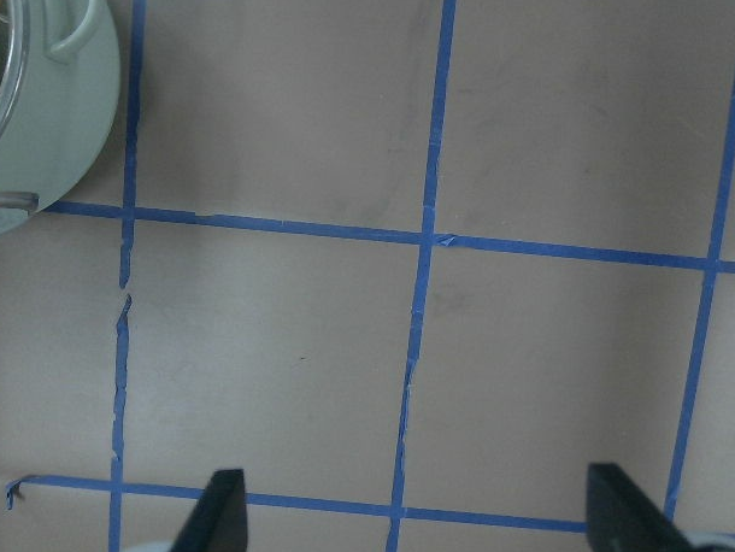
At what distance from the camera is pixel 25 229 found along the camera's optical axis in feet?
1.494

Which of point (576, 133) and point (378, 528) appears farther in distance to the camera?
point (378, 528)

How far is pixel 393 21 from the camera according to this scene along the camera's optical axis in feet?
1.425

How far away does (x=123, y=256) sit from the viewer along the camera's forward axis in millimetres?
458

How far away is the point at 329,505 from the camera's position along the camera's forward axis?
1.583 feet

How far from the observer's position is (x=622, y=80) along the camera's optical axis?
43.8 cm

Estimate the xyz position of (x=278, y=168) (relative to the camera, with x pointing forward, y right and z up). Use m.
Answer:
(0.448, -0.071, 0.086)

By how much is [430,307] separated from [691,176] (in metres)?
0.234

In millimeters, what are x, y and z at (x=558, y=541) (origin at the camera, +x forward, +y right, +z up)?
(485, 167, -232)

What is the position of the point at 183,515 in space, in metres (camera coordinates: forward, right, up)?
(0.484, -0.159, -0.207)

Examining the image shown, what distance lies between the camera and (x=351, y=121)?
444mm

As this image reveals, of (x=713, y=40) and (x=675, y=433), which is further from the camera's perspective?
(x=675, y=433)

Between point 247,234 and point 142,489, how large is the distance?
24.0cm

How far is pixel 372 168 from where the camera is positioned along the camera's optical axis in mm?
448

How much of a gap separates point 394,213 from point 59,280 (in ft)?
0.919

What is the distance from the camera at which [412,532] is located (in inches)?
19.09

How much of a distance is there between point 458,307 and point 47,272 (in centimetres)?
33.9

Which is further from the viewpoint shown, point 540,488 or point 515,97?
point 540,488

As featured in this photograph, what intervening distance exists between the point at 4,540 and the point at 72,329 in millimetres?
203

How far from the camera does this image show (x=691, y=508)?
48.1 centimetres

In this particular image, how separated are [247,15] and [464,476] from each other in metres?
0.416
